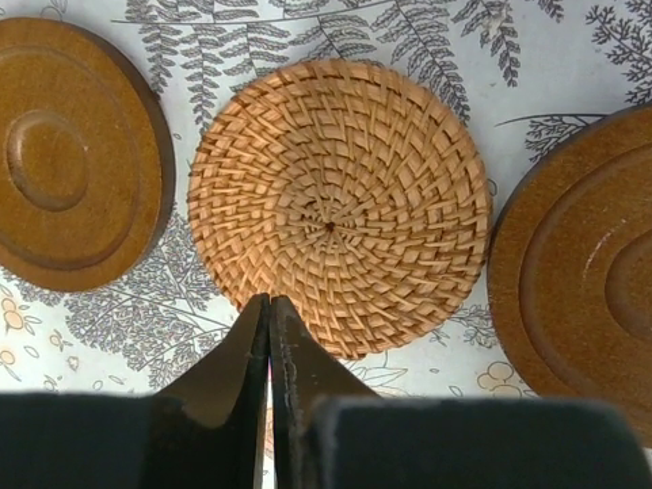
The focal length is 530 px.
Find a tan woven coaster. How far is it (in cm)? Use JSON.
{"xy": [339, 197], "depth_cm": 18.1}
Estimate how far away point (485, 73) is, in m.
0.160
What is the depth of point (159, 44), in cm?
19.0
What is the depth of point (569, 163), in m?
0.151
